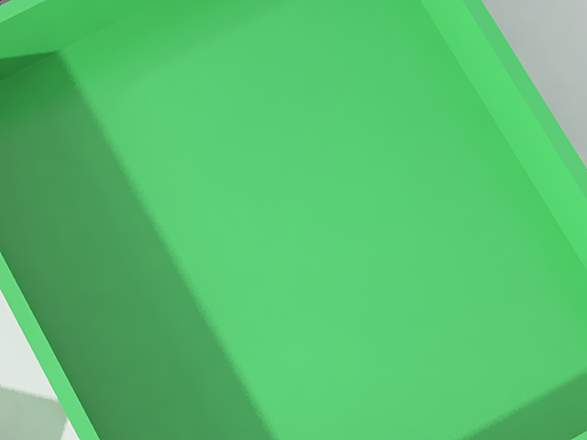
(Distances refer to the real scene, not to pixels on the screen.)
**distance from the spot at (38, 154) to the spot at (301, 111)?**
10.0 centimeters

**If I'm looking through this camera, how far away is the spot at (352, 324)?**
72.0 centimeters

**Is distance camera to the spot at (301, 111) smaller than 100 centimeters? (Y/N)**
Y

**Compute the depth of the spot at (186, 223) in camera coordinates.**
73.1 centimeters

